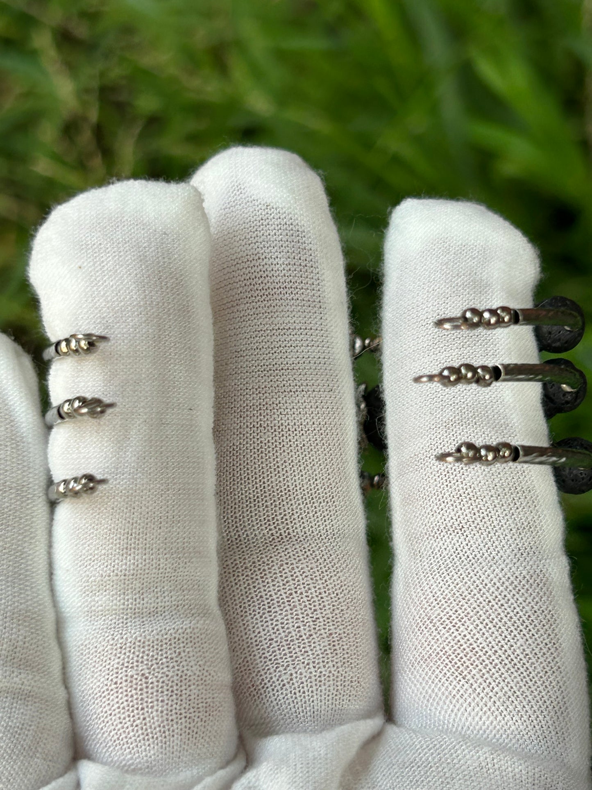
Please report the distance between the lens and the twisted silver wire seen at <77, 409>. No need to be exact.
0.12 metres
Tell me if the dark porous bead seen at <375, 419> is beyond 0.2 metres from the camera.
nope
i need the depth for the silver wire band seen at <505, 375>
No need to be exact.
0.12 metres
How far away does the spot at <192, 538> sit from the point where this was shot? No need to be exact.
0.12 metres
Quick one: depth of the silver bead cluster seen at <461, 376>? No need to be exact.
0.12 metres
Is the spot at <28, 561> more than 0.05 metres from where the picture was taken?
yep
Tell me the distance between the camera and the spot at <105, 401>. No need to be exact.
0.12 metres
